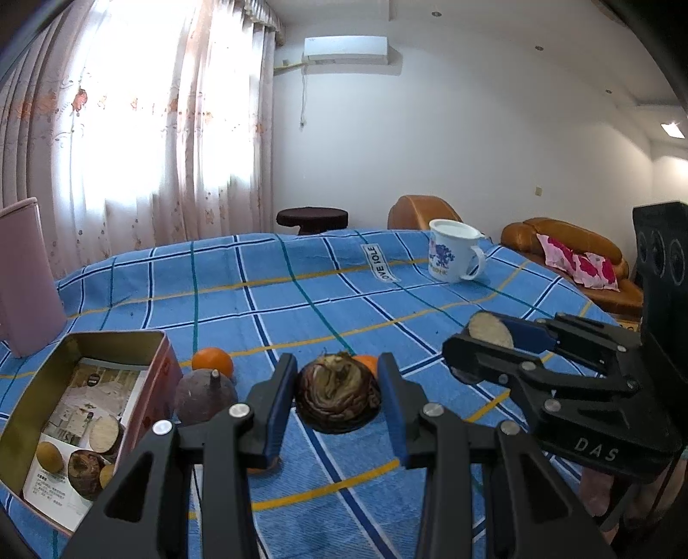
* **the dark stool located at column 312, row 217 distance from lens:** 203.5 cm.
* **front-most of the orange located at column 212, row 361, the surface at column 390, row 477:** The surface at column 390, row 477.
* **the surface at column 243, row 325 vs the dark purple round fruit located at column 207, row 398 depth delta:** 14.8 cm.
* **viewer distance to the surface at column 305, row 185:** 242.6 cm.
